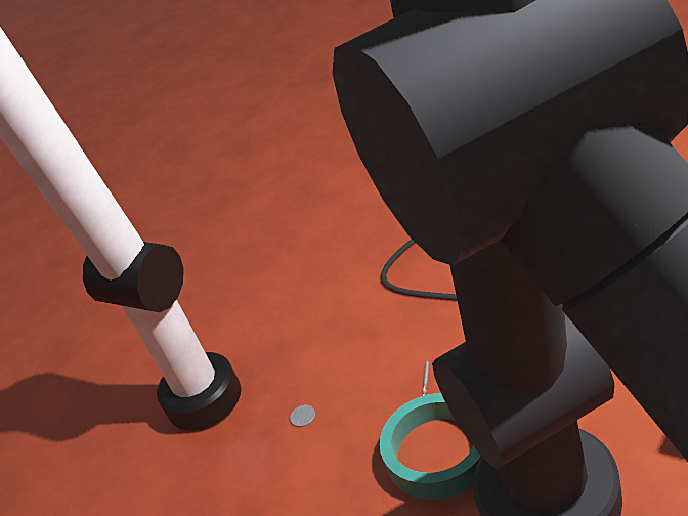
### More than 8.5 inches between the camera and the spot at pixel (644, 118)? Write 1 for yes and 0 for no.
1

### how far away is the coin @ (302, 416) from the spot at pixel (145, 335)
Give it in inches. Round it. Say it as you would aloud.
seven inches

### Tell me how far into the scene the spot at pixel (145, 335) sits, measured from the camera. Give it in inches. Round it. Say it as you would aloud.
thirty-four inches

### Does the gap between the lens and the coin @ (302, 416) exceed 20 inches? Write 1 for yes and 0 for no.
1

